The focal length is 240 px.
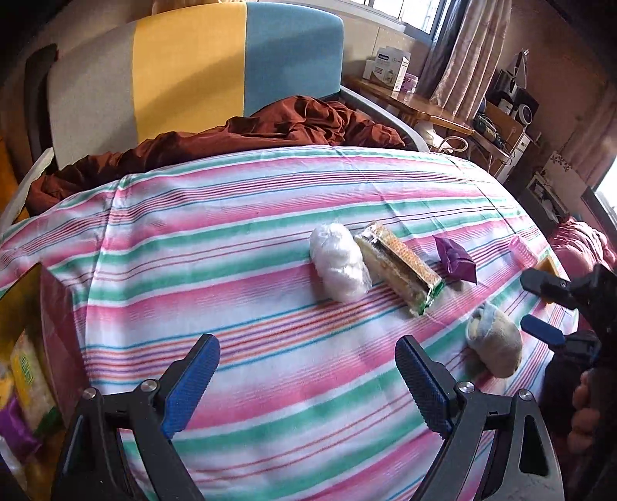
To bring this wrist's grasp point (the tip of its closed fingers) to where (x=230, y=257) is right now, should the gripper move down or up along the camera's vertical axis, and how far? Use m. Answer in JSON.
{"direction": "up", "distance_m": 0.046}

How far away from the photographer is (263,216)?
24.6cm

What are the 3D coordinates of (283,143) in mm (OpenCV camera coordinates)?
(-38, -207, 350)

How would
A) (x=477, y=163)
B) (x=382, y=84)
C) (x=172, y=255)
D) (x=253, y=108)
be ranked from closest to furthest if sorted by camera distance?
(x=172, y=255), (x=253, y=108), (x=382, y=84), (x=477, y=163)

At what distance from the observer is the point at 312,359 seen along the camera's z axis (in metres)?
0.171

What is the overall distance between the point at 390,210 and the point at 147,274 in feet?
0.962

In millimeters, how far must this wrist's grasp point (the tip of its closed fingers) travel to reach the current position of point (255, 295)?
77

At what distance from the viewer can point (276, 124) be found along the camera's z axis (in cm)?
42.0

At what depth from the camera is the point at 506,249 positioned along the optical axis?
0.316 m

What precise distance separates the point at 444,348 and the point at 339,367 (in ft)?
0.357

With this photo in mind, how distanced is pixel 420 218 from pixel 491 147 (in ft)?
5.072

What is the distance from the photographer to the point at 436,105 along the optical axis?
39.60 inches

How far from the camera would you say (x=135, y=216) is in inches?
8.76

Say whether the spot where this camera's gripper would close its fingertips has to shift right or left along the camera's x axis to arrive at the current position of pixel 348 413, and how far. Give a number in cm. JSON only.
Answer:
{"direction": "right", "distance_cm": 3.1}

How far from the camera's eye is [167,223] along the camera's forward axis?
21.8 centimetres

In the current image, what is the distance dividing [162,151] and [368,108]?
26.35 inches

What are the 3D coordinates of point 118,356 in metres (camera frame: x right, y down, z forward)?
(-0.153, 0.071, 0.138)

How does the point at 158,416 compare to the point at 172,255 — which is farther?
the point at 172,255

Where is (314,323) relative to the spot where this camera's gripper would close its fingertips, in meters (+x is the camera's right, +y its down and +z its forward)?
(0.006, 0.009, 0.059)

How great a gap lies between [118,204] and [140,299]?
15.6cm

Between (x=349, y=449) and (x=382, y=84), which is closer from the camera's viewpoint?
(x=349, y=449)

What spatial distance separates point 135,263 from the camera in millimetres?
189

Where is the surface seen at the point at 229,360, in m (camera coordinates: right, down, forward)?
(-0.057, 0.066, 0.159)

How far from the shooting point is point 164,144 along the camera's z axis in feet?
0.885

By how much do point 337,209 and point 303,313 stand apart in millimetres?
141

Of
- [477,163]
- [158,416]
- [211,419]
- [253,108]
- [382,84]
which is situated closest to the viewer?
[158,416]

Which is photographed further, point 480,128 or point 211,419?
point 480,128
